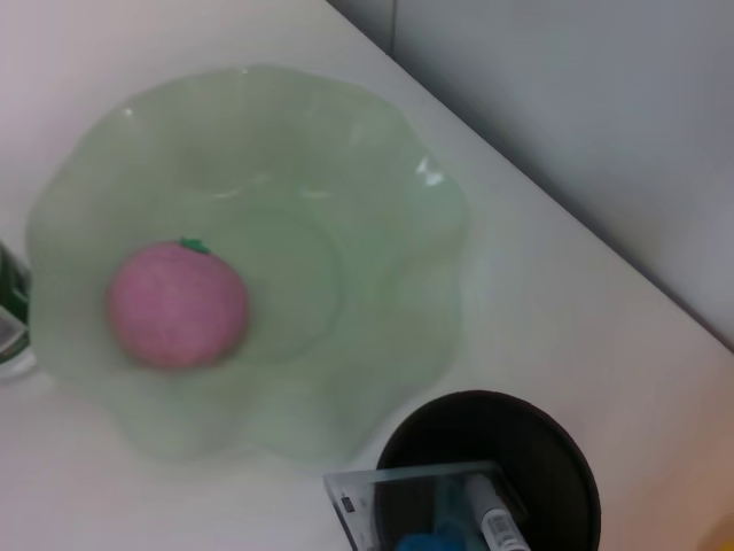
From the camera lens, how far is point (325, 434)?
1.182ft

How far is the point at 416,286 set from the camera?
37.9 centimetres

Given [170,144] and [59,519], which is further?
[170,144]

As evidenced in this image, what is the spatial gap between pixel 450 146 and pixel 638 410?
18.8cm

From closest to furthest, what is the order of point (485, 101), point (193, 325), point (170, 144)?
point (193, 325) → point (170, 144) → point (485, 101)

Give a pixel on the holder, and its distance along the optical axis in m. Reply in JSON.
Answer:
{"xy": [575, 483], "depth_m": 0.261}

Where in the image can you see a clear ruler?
(392, 493)

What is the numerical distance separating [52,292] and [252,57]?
0.672 ft

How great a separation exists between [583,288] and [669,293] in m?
0.053

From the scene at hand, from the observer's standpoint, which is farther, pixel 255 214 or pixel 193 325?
pixel 255 214

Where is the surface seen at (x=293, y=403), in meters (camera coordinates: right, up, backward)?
(-0.043, -0.066, -0.366)

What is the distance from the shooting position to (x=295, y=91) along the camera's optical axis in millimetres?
381

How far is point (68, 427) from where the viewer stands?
1.172ft

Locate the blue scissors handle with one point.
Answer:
(429, 540)

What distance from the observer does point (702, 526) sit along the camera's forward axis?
0.349 m

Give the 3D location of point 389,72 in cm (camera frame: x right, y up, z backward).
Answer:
(0.9, 13.2, -45.0)

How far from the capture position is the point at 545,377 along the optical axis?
37.6 centimetres

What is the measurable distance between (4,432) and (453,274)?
0.245 meters

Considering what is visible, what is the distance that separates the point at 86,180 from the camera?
359 millimetres

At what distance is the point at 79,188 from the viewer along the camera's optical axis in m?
0.357

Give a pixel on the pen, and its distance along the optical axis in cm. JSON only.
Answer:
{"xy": [496, 522], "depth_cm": 25.9}
